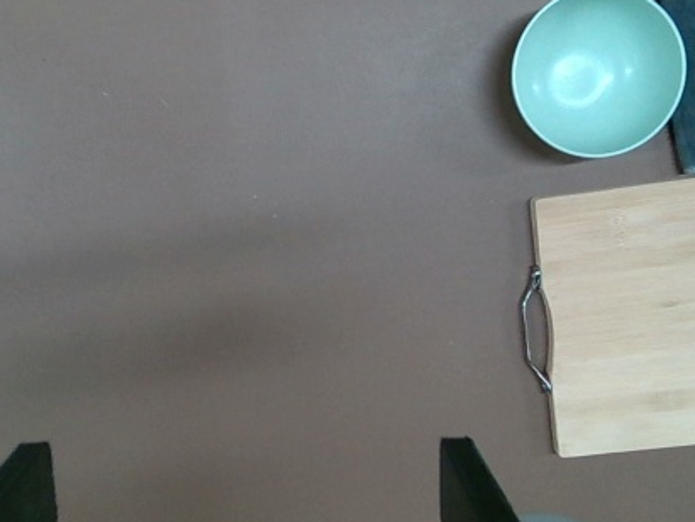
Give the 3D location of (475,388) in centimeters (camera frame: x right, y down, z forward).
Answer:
(11.5, 11.5, 61.8)

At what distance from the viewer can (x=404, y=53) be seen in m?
0.564

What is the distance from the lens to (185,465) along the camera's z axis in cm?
62.7

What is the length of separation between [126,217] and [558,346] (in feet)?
1.325

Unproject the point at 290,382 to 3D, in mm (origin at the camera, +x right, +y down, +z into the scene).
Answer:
(-54, 111, 614)

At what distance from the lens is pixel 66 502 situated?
0.631 m

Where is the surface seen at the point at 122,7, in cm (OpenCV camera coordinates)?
(-19.8, -22.4, 55.0)

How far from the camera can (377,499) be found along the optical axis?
0.635 m

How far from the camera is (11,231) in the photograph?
0.582 metres

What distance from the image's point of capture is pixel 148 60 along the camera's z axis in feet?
1.832

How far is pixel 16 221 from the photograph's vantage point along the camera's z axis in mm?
580

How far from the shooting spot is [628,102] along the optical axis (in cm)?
55.5

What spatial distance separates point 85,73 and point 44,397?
0.307 metres

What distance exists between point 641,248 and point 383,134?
9.58 inches

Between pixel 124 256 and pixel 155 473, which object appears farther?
pixel 155 473

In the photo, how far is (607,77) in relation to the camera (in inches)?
22.08

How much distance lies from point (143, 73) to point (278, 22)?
12.9 cm

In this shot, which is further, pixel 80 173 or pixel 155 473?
pixel 155 473

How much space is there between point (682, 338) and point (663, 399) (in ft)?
0.188

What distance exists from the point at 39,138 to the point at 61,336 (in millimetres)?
186
